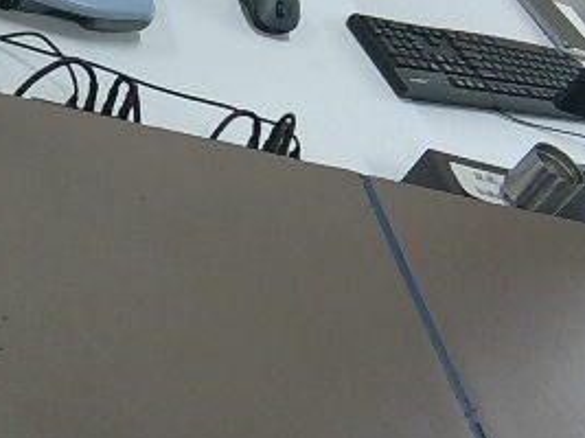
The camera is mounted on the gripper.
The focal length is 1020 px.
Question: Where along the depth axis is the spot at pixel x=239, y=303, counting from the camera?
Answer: 652 millimeters

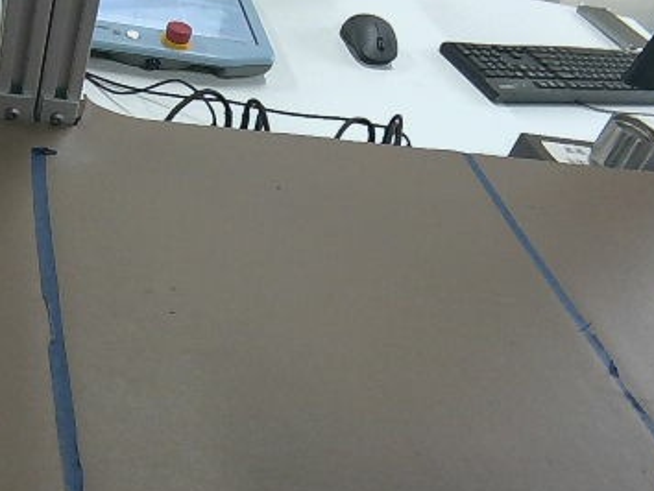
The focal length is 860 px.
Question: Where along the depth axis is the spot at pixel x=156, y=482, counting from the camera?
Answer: 442 millimeters

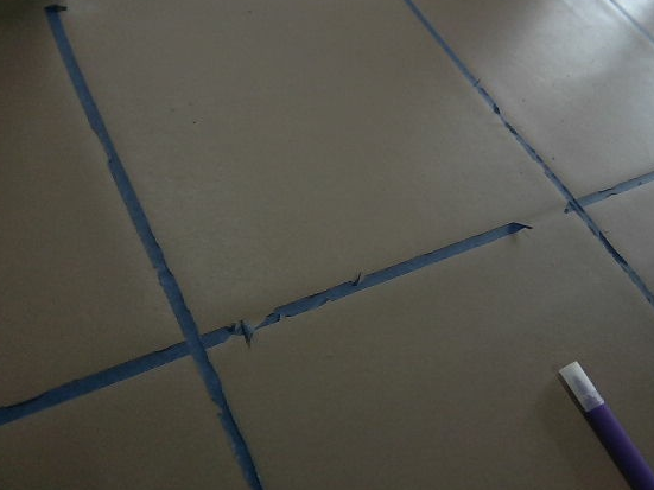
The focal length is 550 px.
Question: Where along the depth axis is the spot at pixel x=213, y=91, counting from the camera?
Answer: 492 millimeters

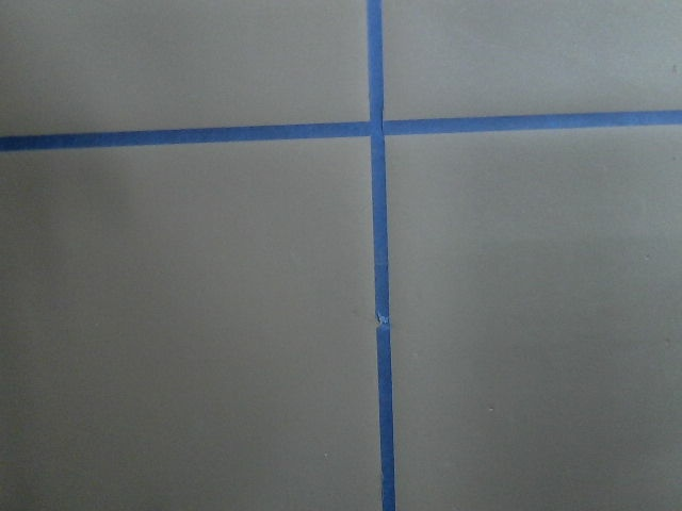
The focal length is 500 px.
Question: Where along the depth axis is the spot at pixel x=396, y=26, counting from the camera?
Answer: 333 millimeters

